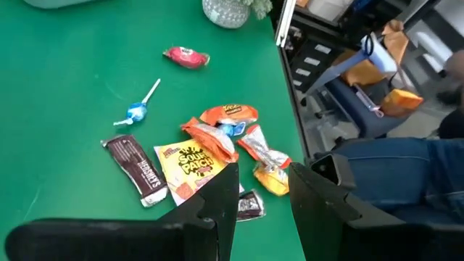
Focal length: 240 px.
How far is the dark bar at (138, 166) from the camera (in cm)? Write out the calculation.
True size ≈ 2.5 cm
Edge pixels: (127, 174), (149, 160)
Apparent size = √((149 - 127)² + (174 - 160)²) = 26 px
Distance from the camera = focal length · true size / apparent size = 240 · 2.5 / 26 = 23.1 cm
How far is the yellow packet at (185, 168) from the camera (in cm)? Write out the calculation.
True size ≈ 6.1 cm
Edge pixels: (164, 176), (214, 158)
Apparent size = √((214 - 164)² + (176 - 158)²) = 53 px
Distance from the camera = focal length · true size / apparent size = 240 · 6.1 / 53 = 27.6 cm
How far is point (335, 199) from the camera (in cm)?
6.8
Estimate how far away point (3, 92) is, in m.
0.233
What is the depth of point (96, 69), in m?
0.290
